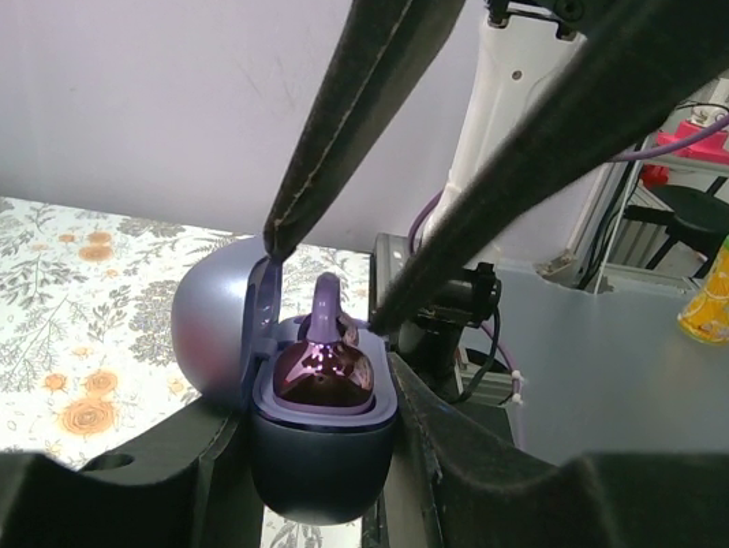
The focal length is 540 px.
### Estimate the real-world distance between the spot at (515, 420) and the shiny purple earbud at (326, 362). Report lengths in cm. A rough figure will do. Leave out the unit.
48

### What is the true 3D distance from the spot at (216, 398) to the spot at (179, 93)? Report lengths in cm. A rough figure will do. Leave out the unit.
70

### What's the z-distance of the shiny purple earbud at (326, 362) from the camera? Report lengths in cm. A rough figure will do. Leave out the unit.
10

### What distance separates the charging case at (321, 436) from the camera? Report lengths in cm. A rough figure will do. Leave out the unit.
9

